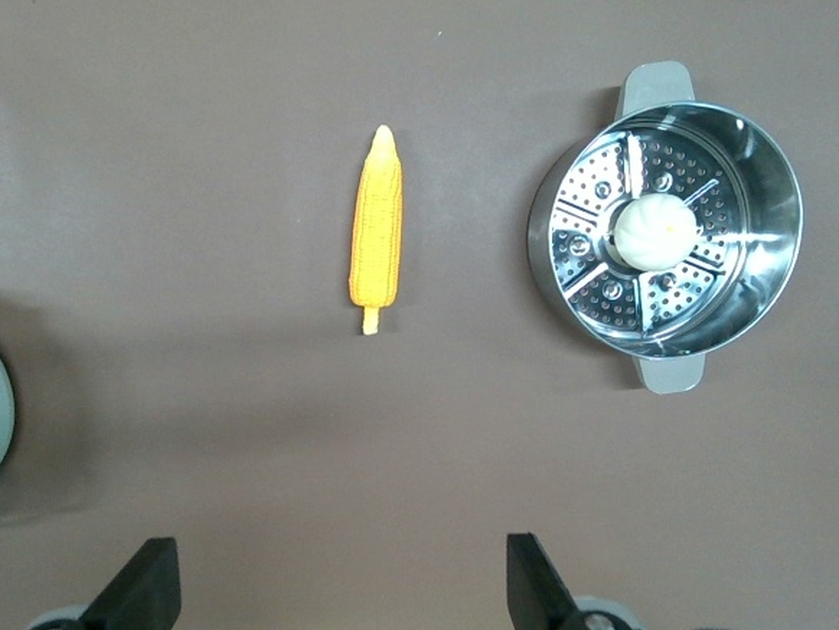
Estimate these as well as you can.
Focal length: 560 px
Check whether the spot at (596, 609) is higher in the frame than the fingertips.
No.
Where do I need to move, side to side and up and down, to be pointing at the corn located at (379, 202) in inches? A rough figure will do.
1 in right, 6 in up.
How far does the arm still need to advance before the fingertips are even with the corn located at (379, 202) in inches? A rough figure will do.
16 in.
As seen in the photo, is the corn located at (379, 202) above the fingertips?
Yes.
